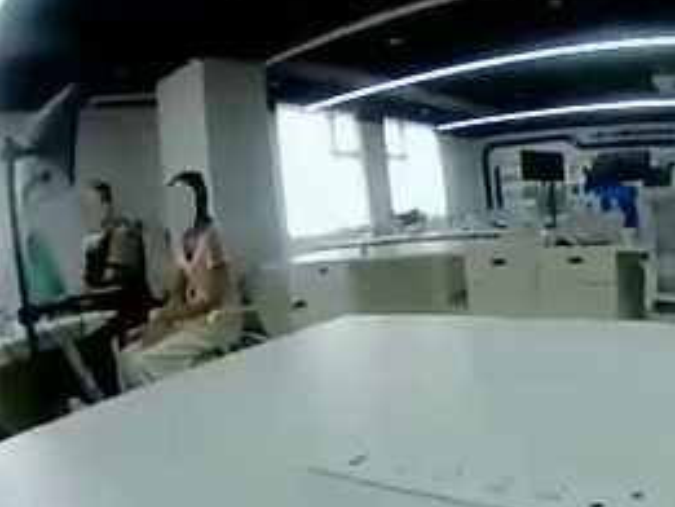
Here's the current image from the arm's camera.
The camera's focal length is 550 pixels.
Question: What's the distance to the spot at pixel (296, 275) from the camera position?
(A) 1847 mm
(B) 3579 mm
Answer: (B) 3579 mm

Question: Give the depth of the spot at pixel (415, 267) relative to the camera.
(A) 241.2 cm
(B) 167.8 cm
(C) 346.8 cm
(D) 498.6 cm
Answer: (C) 346.8 cm

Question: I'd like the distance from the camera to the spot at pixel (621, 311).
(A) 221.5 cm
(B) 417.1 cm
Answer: (A) 221.5 cm

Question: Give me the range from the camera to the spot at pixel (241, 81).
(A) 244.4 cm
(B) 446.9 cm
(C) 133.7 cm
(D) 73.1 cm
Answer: (B) 446.9 cm

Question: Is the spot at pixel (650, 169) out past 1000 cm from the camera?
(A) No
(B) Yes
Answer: (A) No

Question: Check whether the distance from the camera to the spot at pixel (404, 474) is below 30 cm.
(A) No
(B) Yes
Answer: (A) No

